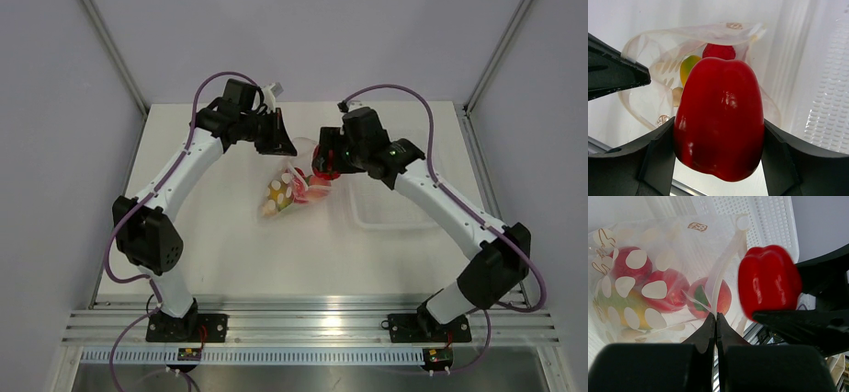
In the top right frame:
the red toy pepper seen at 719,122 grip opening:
6.1 cm
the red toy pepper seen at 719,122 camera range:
10.1 cm
